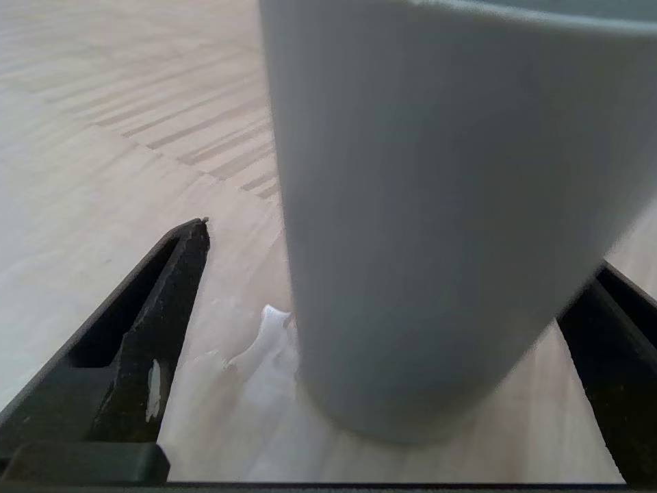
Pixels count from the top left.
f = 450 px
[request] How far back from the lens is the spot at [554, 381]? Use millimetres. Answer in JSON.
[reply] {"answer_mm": 144}
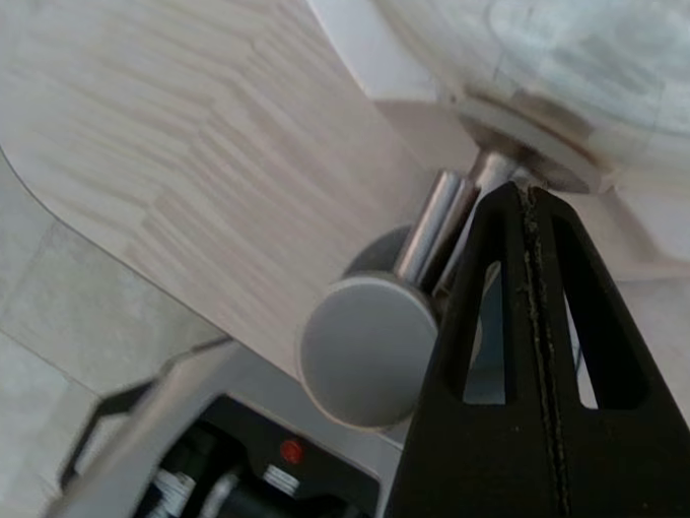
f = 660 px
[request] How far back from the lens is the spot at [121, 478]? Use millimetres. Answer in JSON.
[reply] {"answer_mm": 996}
